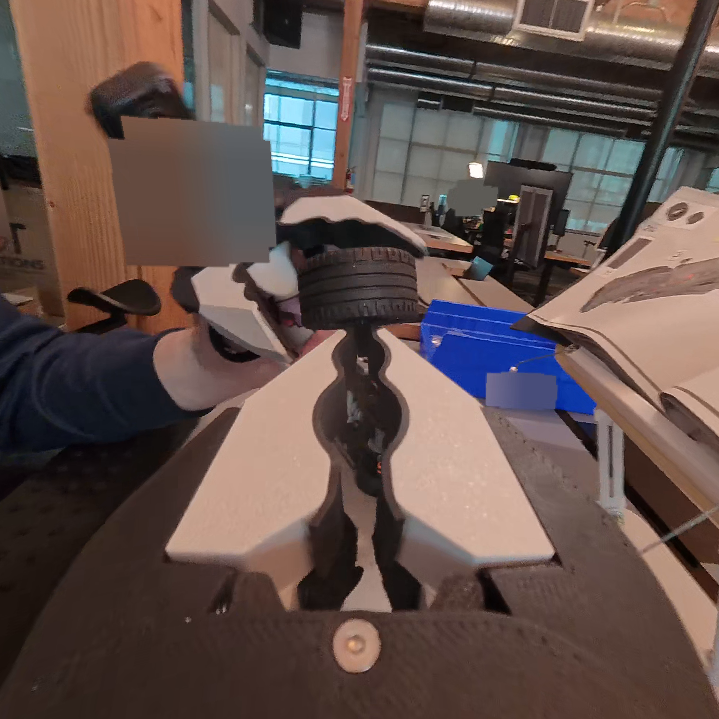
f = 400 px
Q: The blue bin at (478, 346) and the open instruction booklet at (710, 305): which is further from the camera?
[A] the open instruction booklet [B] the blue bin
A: [B] the blue bin
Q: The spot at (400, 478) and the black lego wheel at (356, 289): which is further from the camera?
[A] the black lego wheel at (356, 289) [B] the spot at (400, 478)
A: [A] the black lego wheel at (356, 289)
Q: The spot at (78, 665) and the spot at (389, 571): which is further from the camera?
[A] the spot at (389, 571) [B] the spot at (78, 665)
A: [A] the spot at (389, 571)
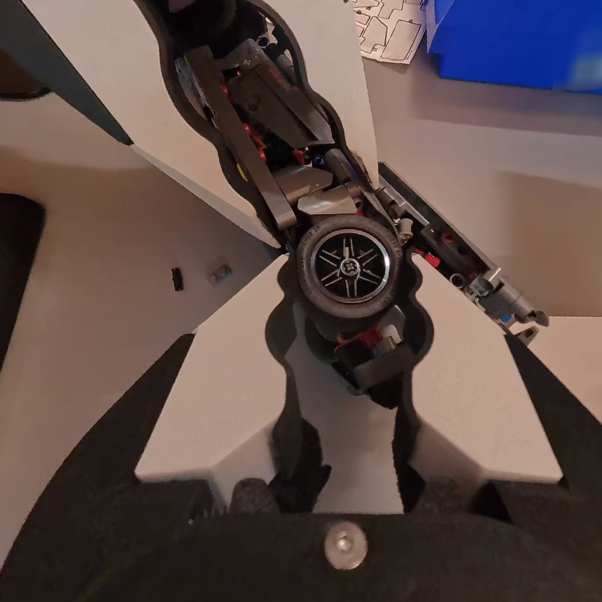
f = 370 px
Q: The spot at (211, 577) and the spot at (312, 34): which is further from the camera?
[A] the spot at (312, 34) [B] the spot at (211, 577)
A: [A] the spot at (312, 34)
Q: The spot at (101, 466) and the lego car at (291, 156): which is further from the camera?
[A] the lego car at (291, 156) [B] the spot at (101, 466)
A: [A] the lego car at (291, 156)
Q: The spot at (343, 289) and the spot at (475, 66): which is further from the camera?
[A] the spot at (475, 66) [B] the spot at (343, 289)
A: [A] the spot at (475, 66)
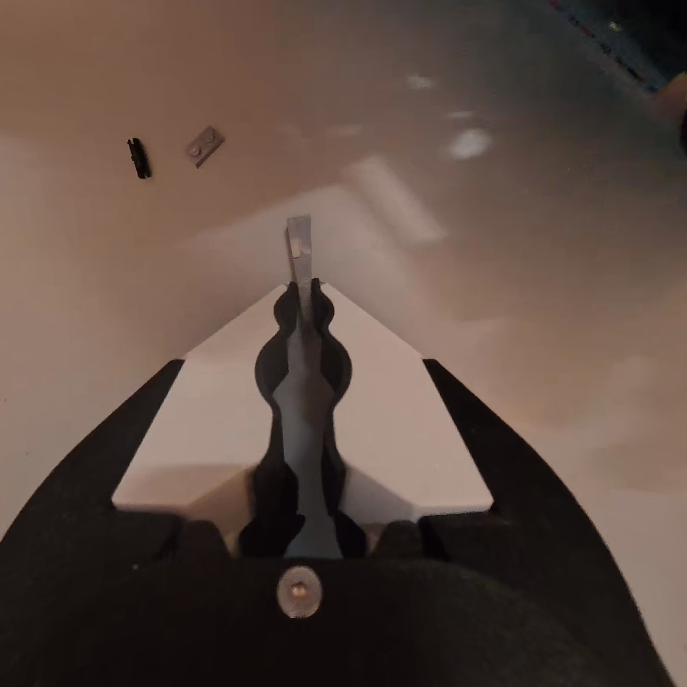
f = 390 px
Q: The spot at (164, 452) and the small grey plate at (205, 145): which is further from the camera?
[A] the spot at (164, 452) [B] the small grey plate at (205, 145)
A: [B] the small grey plate at (205, 145)
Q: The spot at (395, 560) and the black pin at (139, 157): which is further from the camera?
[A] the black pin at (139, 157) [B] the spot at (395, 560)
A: [A] the black pin at (139, 157)
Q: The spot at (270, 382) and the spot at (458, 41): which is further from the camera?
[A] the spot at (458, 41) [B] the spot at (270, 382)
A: [A] the spot at (458, 41)
